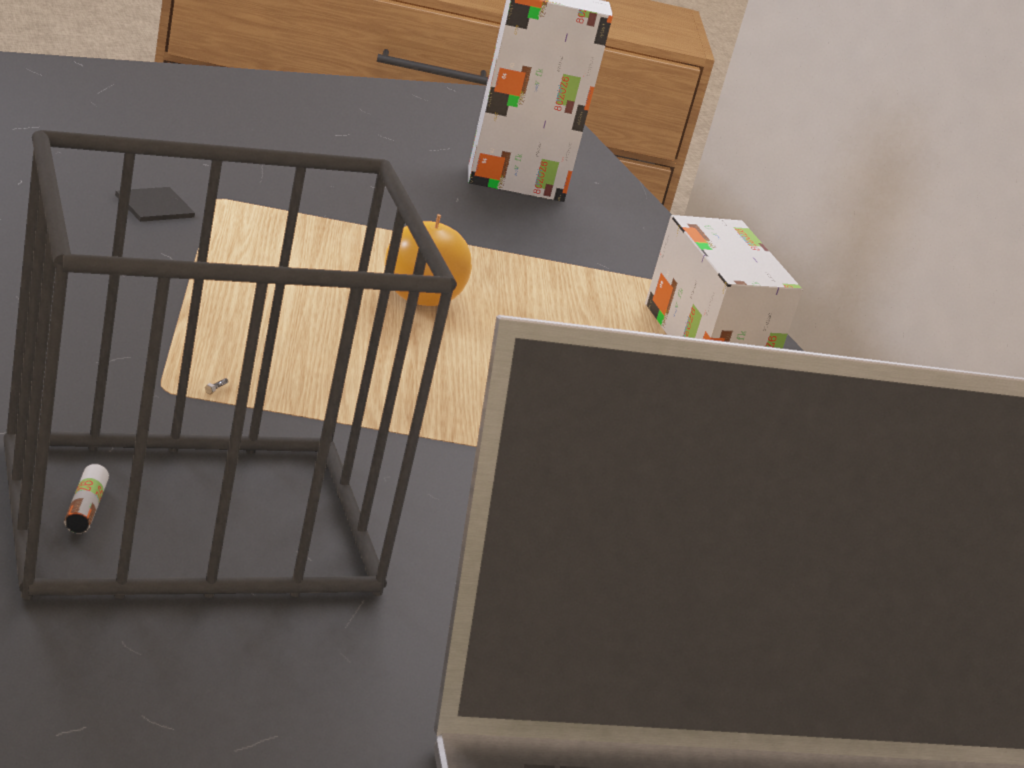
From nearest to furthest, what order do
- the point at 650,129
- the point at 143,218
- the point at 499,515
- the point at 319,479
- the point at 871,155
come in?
the point at 499,515 → the point at 319,479 → the point at 143,218 → the point at 871,155 → the point at 650,129

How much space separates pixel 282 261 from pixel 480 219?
1.511 ft

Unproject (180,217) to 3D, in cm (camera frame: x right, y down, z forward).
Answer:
(-25.3, -12.7, 131.7)

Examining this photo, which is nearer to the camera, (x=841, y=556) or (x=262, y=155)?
(x=841, y=556)

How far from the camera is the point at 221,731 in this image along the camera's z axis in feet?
2.775

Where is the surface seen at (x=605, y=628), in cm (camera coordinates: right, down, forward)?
(4.7, 12.3, 87.2)

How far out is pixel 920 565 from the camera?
90.7 centimetres

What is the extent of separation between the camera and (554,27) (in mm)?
1433

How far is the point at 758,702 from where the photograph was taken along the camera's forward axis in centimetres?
90.0

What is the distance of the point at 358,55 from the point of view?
229.5 centimetres

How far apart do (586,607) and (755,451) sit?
0.116m

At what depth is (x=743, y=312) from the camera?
126.0 cm

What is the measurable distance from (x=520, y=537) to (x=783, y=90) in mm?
1004

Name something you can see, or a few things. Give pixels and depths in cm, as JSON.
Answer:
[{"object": "tile", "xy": [157, 204], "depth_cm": 132.0}]

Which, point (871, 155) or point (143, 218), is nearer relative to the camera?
point (143, 218)

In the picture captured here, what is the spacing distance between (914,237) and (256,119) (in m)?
0.598

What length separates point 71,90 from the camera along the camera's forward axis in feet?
4.861

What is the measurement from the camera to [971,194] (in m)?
1.490
